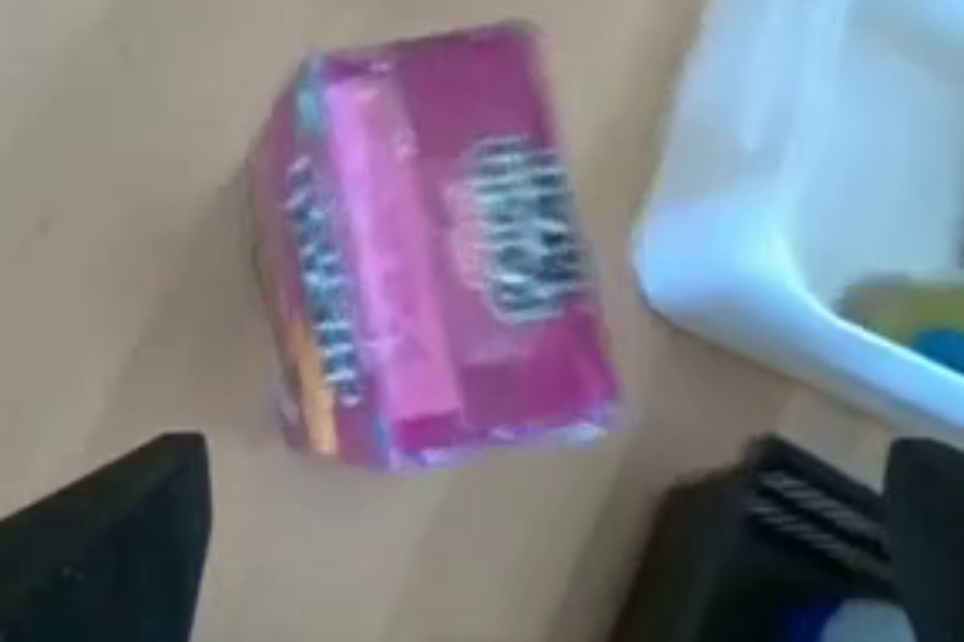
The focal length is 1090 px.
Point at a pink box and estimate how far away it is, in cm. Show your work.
Position in the image: (445, 236)
Edge pixels: (388, 44), (460, 455)
Apparent span = √((460 − 388)² + (455 − 44)²) = 417 px
Real span ≈ 6.7 cm
Depth = focal length × real span / apparent span = 1090 × 6.7 / 417 = 17.5 cm
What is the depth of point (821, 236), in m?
0.360
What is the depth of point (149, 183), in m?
0.281
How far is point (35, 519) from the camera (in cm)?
8.4
